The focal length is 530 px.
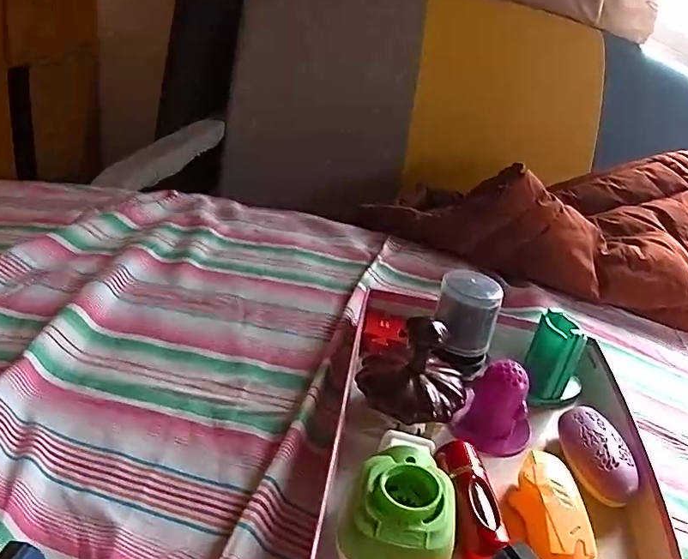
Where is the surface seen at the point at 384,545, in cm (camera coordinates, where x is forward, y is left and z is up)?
(19.3, -1.9, -10.6)

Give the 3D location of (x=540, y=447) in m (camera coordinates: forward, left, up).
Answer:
(0.306, -0.128, -0.100)

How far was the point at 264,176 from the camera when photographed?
1.113 m

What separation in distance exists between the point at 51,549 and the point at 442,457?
202 millimetres

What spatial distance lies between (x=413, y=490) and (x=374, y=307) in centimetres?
18.9

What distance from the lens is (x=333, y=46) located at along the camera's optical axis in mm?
1026

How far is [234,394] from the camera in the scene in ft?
1.039

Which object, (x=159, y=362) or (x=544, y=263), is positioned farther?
(x=544, y=263)

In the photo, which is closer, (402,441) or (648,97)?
(402,441)

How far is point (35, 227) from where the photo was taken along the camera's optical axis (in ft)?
1.684

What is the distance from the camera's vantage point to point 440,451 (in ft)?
0.864

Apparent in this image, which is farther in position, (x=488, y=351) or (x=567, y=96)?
(x=567, y=96)

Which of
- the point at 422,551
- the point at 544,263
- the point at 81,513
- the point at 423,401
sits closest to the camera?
the point at 422,551

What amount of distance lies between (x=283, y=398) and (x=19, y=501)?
0.554ft

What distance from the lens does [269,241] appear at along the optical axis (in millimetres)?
522

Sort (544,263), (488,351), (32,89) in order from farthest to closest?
(32,89), (544,263), (488,351)

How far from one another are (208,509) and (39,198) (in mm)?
536

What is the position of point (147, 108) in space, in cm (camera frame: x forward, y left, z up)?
(138.6, 53.6, 51.3)

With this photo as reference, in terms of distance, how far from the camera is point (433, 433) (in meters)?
0.297

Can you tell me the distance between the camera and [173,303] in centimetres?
40.1

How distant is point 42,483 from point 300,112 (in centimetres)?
95.5

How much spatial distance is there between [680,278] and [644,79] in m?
0.675

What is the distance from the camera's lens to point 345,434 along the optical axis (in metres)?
0.293
